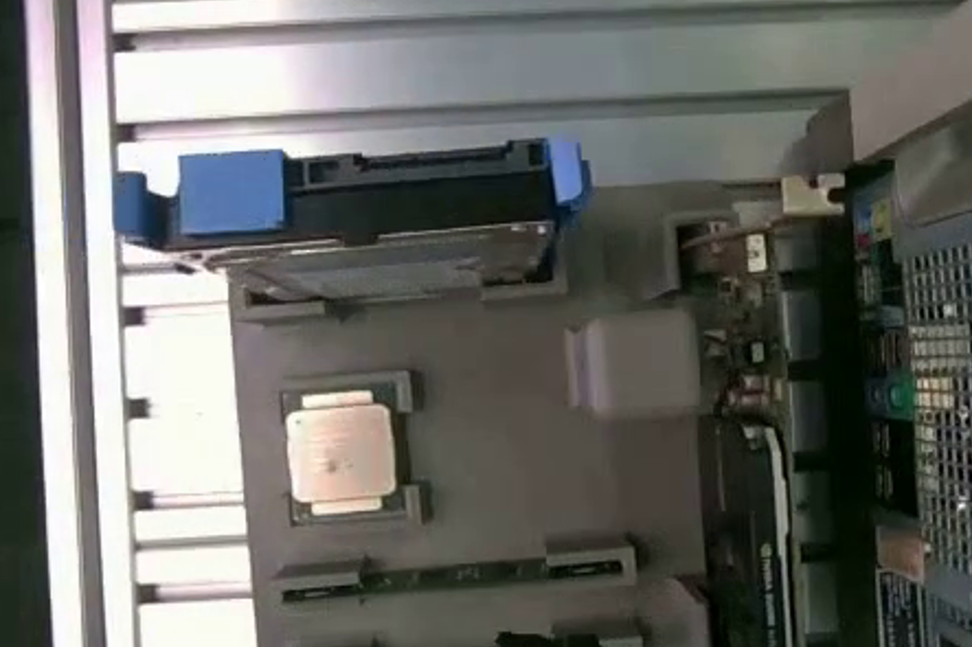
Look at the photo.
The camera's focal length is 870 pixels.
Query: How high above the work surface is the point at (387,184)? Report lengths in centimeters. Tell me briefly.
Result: Measured up from the work surface, the point at (387,184) is at 15.3 cm.
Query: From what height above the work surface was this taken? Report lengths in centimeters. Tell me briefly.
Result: The lens's height over the work surface is 37.1 cm.
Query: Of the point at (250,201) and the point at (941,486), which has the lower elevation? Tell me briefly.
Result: Of the point at (250,201) and the point at (941,486), the point at (941,486) is lower.
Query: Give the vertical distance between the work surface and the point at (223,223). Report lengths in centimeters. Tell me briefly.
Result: Relative to the work surface, the height of the point at (223,223) is 15.7 cm.
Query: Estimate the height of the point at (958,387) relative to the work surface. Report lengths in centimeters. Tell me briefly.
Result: Measured up from the work surface, the point at (958,387) is at 7.9 cm.
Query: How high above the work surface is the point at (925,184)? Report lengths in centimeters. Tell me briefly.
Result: Measured up from the work surface, the point at (925,184) is at 6.4 cm.
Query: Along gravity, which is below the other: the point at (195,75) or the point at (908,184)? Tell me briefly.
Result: Of the point at (195,75) and the point at (908,184), the point at (195,75) is lower.
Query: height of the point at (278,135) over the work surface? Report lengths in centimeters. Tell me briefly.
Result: Measured up from the work surface, the point at (278,135) is at 0.0 cm.
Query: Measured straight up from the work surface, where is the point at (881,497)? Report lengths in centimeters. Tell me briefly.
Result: The point at (881,497) is 1.9 cm above the work surface.
